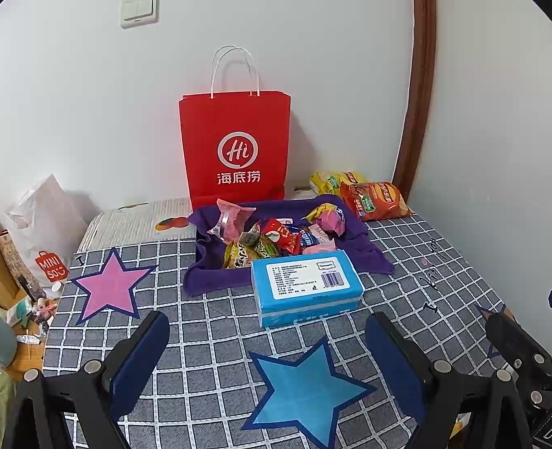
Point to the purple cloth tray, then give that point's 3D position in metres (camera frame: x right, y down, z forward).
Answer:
[210,279], at (-0.104, 0.087, 0.386)

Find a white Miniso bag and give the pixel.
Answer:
(45, 246)

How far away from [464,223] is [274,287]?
0.639 metres

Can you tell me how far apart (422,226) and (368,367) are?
45.8cm

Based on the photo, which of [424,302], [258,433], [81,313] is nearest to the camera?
[258,433]

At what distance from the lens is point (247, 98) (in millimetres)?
452

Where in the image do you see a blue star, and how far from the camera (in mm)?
[308, 389], 264 mm

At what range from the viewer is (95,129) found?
0.471 meters

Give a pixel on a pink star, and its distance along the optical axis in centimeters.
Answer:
(111, 285), 37.9 centimeters

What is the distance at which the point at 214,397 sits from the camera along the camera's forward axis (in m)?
0.245

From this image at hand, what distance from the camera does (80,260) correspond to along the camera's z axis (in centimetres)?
41.0

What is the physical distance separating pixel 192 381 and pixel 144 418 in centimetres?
8.5

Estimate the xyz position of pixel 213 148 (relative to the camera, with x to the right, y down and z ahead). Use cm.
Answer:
(-12.8, -15.9, 49.5)

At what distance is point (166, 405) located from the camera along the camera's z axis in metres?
0.225

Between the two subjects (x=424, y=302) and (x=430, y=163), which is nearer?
(x=424, y=302)

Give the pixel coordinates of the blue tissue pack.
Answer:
(306, 289)

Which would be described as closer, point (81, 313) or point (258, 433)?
point (258, 433)

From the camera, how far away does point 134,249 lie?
453mm

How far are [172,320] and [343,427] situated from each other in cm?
28.6

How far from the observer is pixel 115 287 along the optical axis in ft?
1.235

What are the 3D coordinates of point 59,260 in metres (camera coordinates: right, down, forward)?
(-0.546, 0.078, 0.452)

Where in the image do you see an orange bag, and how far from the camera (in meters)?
(378, 201), 0.593 meters

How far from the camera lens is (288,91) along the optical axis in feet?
1.912
